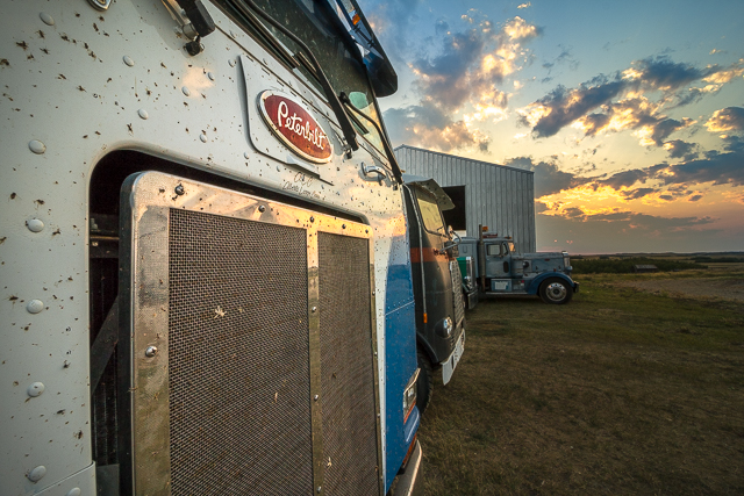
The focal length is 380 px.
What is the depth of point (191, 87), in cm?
74.2
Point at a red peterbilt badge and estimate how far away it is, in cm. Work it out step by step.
Pixel: (295, 127)
Edge pixels: (262, 93), (329, 160)
Apparent size = sqrt((329 - 262)**2 + (160 - 93)**2) = 95 px
Actual size ~ 23.0 cm
Depth = focal length * actual size / apparent size = 380 * 23.0 / 95 = 92.0 cm
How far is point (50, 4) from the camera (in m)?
0.61
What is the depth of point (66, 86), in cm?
61.7
